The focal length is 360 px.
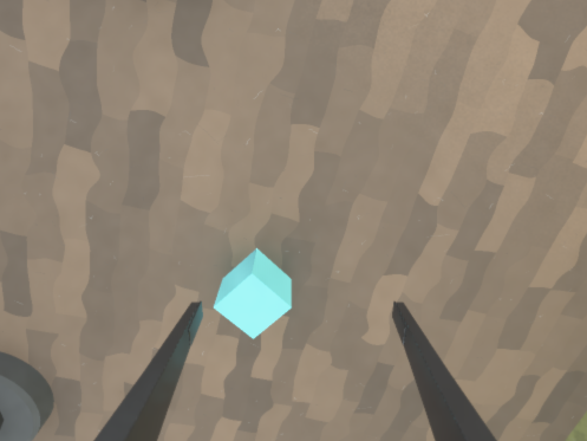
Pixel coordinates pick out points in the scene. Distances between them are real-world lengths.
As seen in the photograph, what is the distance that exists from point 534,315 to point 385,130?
19.4cm

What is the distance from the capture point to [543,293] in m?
0.267

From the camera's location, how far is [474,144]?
0.735 feet

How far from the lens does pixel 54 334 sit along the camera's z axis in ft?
0.903

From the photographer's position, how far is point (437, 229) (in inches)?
9.68

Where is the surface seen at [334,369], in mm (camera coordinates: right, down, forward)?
(35, 121, 292)

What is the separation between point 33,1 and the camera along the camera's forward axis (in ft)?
0.642

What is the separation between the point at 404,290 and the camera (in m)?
0.264

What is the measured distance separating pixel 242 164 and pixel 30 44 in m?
0.129

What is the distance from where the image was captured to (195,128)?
220mm

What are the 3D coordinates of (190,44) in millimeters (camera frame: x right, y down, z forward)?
(-56, -98, 203)

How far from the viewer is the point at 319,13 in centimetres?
19.7

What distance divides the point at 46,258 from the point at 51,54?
0.426 ft

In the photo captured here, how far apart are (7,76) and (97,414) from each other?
25.9 centimetres
